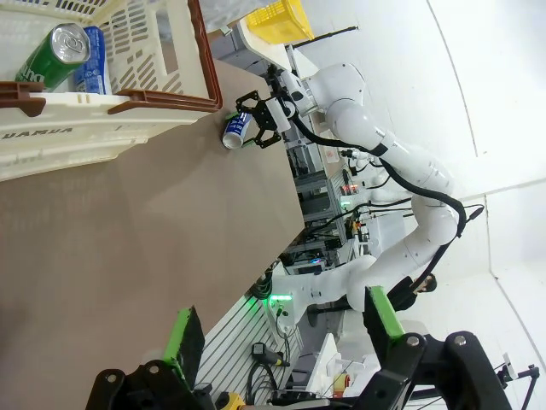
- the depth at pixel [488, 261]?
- approx. 3.64 m
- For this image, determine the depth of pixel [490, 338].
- approx. 2.42 m
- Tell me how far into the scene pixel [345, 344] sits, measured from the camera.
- approx. 3.36 m
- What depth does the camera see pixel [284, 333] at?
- approx. 1.10 m
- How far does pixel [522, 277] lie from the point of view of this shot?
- approx. 3.08 m
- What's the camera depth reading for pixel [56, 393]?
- approx. 0.25 m
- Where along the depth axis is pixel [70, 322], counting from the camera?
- approx. 0.30 m
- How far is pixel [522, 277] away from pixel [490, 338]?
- approx. 1.32 m
